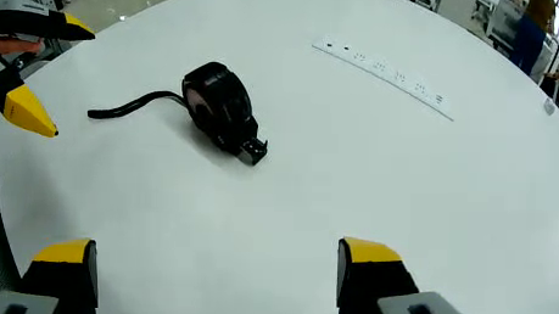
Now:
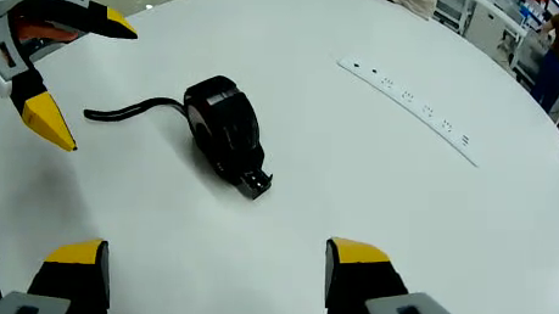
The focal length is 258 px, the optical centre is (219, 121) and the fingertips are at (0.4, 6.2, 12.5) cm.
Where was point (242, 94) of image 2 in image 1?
[233, 74]
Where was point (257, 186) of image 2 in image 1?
[255, 153]
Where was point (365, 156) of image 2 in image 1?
[347, 120]
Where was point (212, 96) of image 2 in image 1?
[208, 78]
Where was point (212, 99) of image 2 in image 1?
[208, 80]
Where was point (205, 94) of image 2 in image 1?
[202, 77]
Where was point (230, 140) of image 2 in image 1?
[228, 113]
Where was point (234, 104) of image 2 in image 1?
[227, 82]
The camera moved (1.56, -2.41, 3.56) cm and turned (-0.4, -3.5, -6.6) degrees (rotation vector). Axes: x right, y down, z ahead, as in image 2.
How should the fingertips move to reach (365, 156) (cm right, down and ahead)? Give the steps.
Match in image 1: (347, 120)
Lens distortion: too large to triangulate
Estimated depth ≈ 26.7 cm
Right of the camera ≈ 17.3 cm
Down from the camera ≈ 4.1 cm
Offset = (right, down, depth) − fingertips = (17.3, 4.1, 26.7) − (0.4, 6.2, 12.5) = (16.9, -2.1, 14.2) cm
Between the fingers? no
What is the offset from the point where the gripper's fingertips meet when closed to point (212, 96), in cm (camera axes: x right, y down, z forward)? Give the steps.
Match in image 1: (208, 78)
Lens distortion: small
With the camera's turn undone = (208, 78) rotated by (0.4, 3.5, 6.6) degrees = (229, 76)
Parallax in y = 76 − 96 = -20 px
Pixels from centre = 76 − 121 = -45 px
Depth = (focal length × move down − pixels from centre × move ahead) ÷ parallax = (258 × (-2.41) − (-45) × 3.56) ÷ (-20) = (-621.78 − (-160.2)) ÷ (-20) = -461.58 ÷ (-20) = 23.1 cm
Right of the camera = (x − centre x) × depth ÷ focal length = (212 − 219) × 23.1 ÷ 258 = -0.6 cm
Down from the camera = (y − centre y) × depth ÷ focal length = (96 − 121) × 23.1 ÷ 258 = -2.2 cm
Offset = (right, down, depth) − fingertips = (-0.6, -2.2, 23.1) − (0.4, 6.2, 12.5) = (-1.0, -8.4, 10.6) cm
Between the fingers? no
